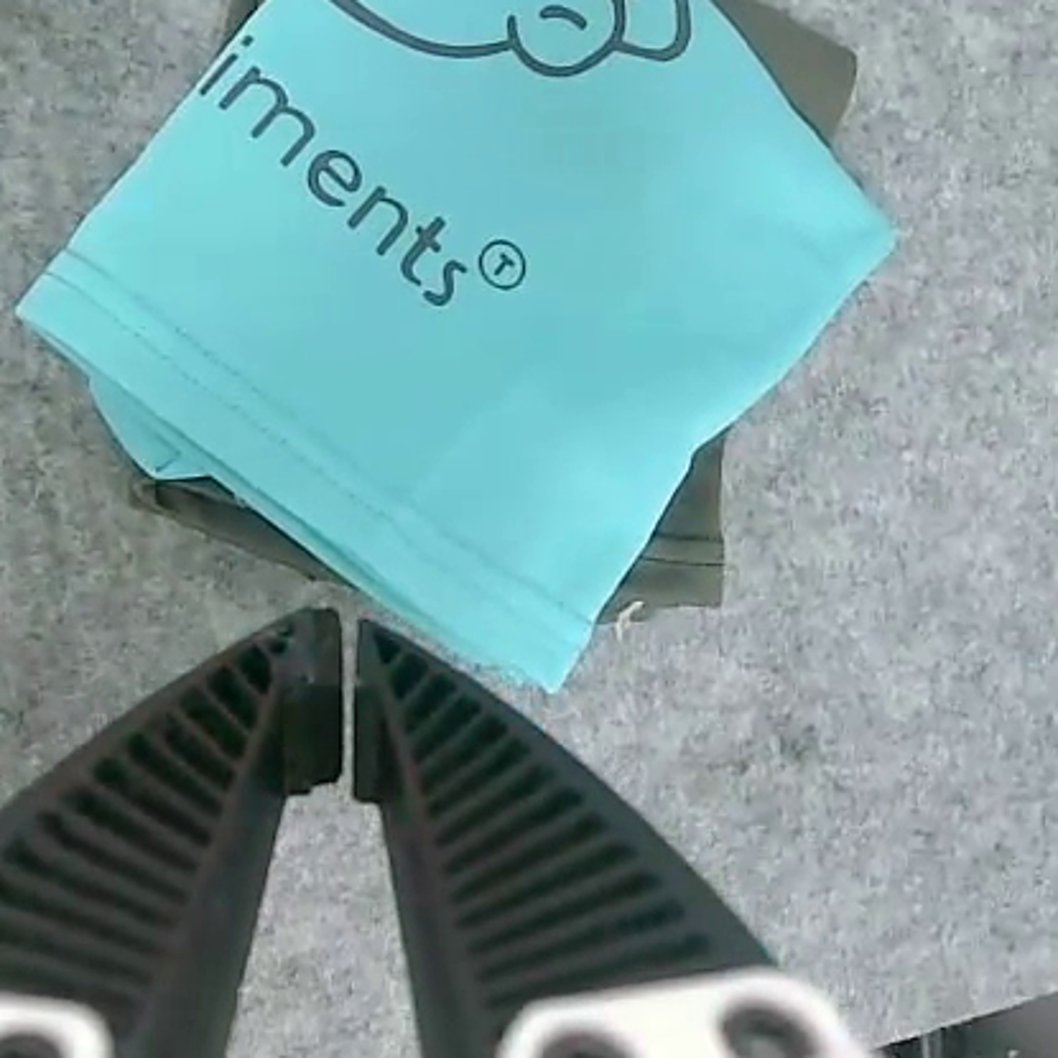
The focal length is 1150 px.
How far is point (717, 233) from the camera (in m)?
0.281
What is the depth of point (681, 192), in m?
0.280
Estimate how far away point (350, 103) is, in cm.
25.8
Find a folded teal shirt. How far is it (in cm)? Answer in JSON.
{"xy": [478, 230], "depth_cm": 26.7}
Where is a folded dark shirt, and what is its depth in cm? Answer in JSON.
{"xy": [771, 62], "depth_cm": 29.7}
